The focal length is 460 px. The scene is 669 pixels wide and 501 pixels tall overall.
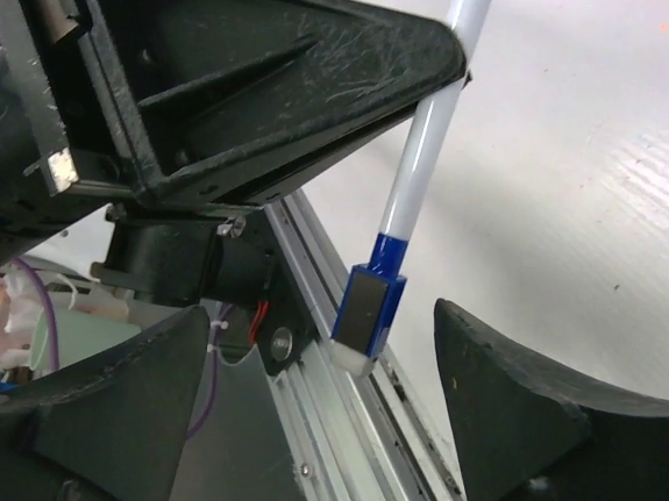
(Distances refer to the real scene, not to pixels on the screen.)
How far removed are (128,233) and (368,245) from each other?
0.184 meters

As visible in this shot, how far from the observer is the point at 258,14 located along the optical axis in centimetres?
11.7

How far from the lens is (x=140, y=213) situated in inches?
5.08

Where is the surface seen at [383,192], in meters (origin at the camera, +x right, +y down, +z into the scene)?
(0.038, -0.046, 0.364)

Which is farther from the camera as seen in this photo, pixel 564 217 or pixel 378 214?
pixel 378 214

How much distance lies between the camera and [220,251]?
0.396 meters

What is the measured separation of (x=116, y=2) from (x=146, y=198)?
53 mm

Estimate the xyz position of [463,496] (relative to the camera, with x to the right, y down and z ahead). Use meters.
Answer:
(0.073, 0.139, 0.256)

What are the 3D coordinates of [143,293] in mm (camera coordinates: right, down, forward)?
(-146, 33, 350)

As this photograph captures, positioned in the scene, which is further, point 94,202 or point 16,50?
point 94,202

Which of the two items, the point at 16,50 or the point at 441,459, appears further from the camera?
the point at 441,459

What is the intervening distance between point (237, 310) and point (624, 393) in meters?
0.415

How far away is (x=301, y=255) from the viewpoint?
420mm

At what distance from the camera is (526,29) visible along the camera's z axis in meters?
0.298

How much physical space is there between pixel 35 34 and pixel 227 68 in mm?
50

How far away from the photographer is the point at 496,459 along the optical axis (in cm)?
9.1

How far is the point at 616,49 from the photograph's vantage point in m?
0.250

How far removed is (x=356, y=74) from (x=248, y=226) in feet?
1.255

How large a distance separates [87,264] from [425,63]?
1.079 feet

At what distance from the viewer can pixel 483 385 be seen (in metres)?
0.098

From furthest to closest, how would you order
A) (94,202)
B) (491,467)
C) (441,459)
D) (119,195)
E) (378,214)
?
1. (378,214)
2. (441,459)
3. (94,202)
4. (119,195)
5. (491,467)

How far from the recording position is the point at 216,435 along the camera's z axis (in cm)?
46.4

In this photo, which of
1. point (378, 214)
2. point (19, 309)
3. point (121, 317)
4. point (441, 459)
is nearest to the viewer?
point (441, 459)
